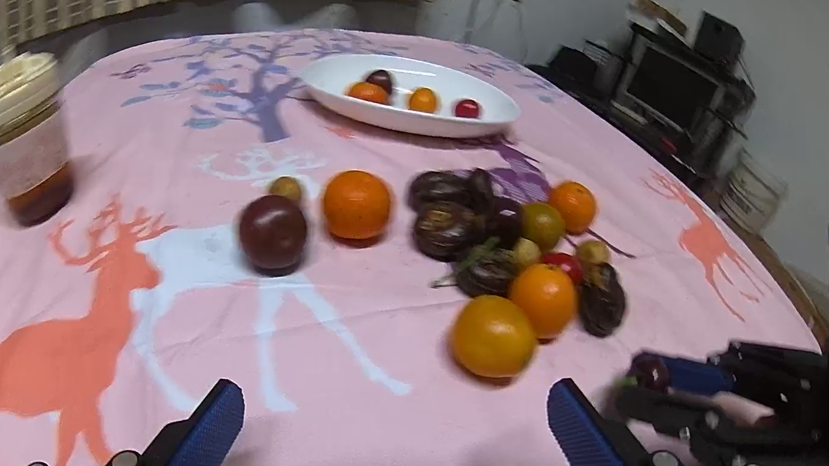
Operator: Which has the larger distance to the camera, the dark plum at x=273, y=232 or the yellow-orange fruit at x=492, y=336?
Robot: The dark plum
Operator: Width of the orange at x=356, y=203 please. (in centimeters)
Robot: Approx. 4.1 centimeters
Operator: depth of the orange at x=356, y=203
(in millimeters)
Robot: Approx. 206 millimeters
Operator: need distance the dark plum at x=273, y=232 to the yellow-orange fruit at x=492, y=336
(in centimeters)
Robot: Approx. 11.6 centimeters
